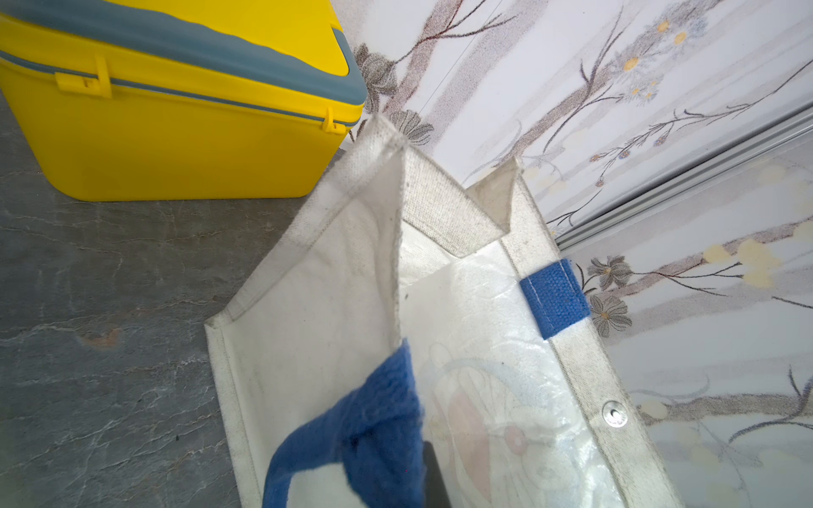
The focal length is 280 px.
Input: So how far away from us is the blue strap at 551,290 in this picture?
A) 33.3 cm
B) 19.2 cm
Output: B
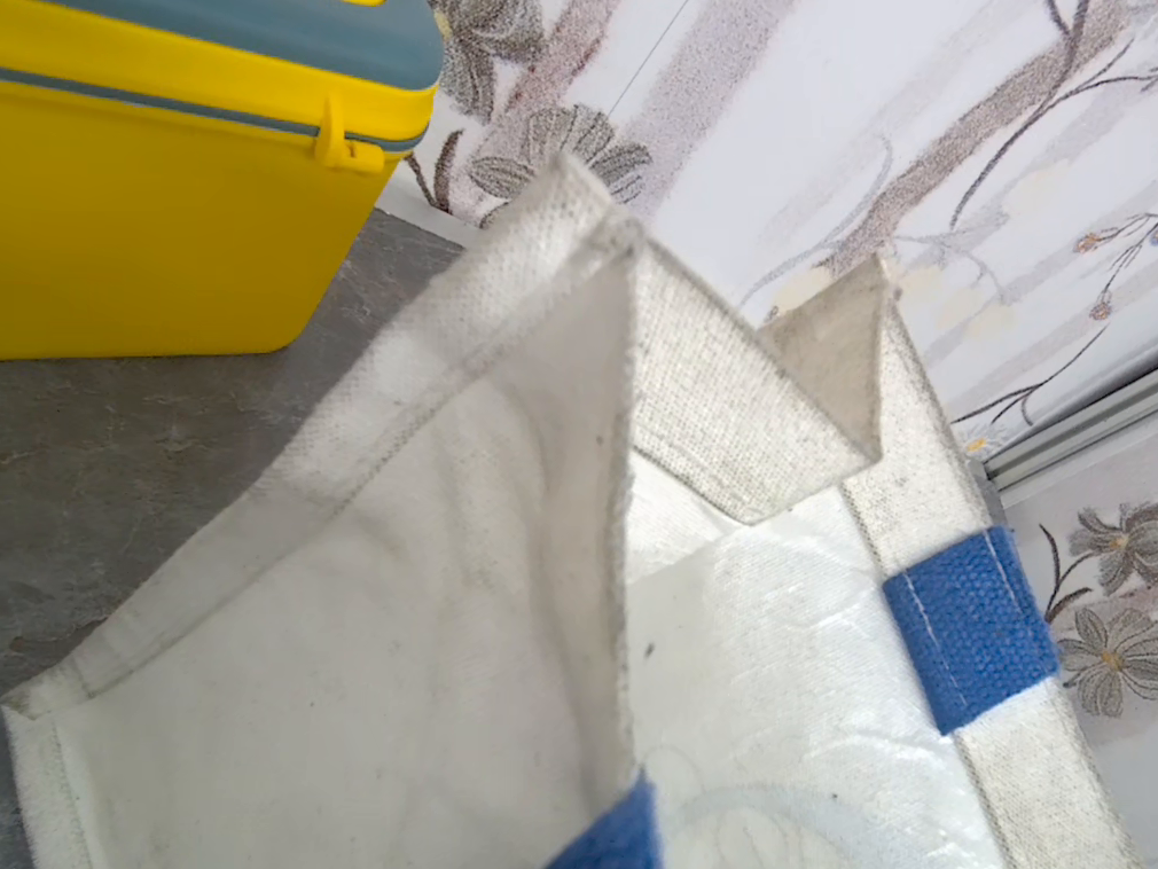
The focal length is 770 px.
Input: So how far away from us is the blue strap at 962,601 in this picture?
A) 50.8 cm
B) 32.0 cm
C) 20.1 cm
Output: C
